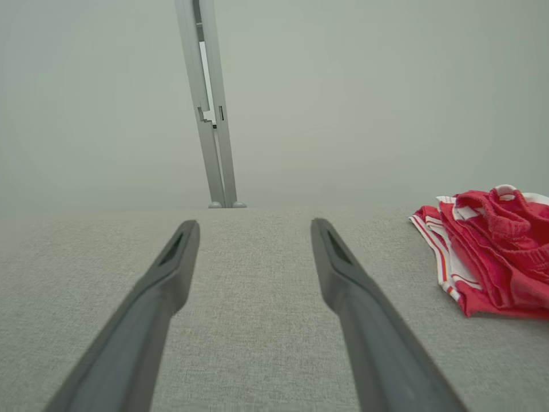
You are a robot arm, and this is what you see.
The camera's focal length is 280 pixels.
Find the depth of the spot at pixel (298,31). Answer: 0.604 m.
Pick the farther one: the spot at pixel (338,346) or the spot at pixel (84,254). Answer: The spot at pixel (84,254).
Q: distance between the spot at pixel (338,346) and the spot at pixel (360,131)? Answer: 0.563 m.
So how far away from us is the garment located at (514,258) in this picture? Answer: 0.260 m.
